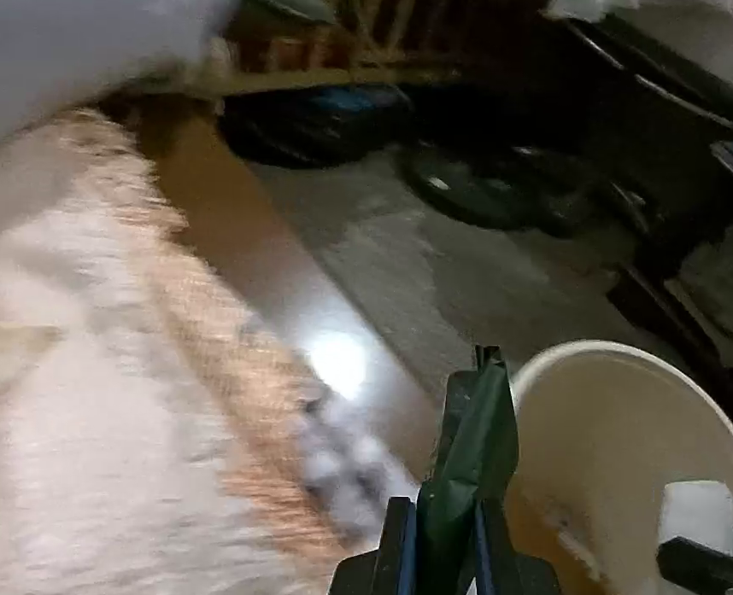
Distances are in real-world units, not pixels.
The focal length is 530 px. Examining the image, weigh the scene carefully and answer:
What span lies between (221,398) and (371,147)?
1058 millimetres

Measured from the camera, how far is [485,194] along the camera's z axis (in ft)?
3.778

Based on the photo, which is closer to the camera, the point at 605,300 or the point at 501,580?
the point at 501,580

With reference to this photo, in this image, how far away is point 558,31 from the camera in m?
1.008

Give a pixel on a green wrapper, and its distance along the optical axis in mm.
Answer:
[470,464], 114 mm

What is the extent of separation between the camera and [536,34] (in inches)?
42.86

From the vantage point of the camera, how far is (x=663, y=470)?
436mm

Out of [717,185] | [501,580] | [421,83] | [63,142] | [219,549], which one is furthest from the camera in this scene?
[421,83]

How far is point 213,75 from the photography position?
0.391 m

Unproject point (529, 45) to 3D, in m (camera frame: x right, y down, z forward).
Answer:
(0.368, -0.634, 1.147)

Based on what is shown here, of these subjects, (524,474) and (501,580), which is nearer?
(501,580)

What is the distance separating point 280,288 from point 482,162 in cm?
106.2

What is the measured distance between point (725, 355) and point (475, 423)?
0.964m

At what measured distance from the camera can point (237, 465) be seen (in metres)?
0.184

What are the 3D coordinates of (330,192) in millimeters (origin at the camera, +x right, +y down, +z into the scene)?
(-79, -222, 1096)

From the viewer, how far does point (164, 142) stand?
1.128 ft

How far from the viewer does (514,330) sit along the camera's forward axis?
93.0 cm

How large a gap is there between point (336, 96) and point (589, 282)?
2.207 ft

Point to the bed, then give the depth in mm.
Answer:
(49, 516), 159 mm
